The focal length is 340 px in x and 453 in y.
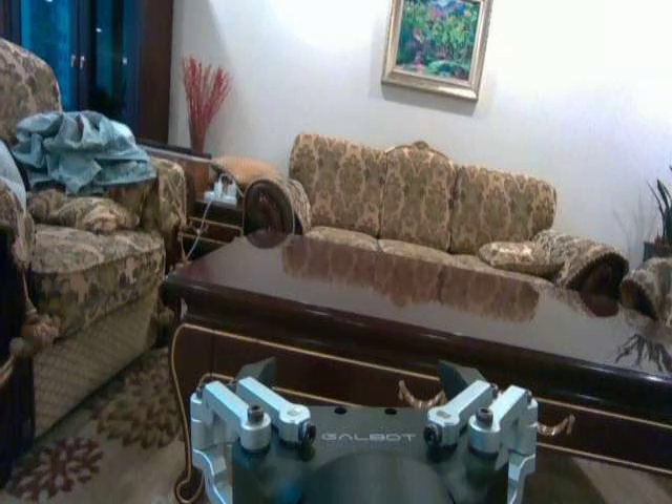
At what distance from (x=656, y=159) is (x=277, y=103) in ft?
10.12

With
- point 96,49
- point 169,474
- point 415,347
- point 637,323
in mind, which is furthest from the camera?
point 96,49

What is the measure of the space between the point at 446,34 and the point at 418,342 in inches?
95.76

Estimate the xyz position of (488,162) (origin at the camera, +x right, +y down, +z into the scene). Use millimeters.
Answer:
(1221, -573, 2793)

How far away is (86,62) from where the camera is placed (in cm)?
251.0

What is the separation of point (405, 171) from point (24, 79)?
7.016 feet

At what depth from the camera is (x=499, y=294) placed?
4.222 feet

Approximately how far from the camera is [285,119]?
285.4 centimetres

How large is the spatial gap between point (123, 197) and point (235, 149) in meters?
1.57

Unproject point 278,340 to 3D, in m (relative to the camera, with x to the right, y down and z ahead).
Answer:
(-0.165, 0.172, 0.920)

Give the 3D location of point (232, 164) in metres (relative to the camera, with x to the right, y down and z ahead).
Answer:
(-0.780, -0.496, 2.478)

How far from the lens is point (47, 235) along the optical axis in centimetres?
113.0

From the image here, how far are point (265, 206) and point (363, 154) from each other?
2.959ft

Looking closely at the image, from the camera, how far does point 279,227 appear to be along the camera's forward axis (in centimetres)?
205.3

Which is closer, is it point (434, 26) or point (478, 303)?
point (478, 303)

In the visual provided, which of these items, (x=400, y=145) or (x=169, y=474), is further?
(x=400, y=145)

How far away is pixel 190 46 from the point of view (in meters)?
2.84

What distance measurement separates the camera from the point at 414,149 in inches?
103.26

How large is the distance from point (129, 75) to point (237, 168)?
0.98 m

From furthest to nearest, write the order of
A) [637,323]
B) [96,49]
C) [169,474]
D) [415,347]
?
1. [96,49]
2. [637,323]
3. [169,474]
4. [415,347]

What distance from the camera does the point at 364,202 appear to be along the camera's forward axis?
2558mm

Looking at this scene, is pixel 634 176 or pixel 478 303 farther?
pixel 634 176

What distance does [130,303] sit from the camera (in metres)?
1.34
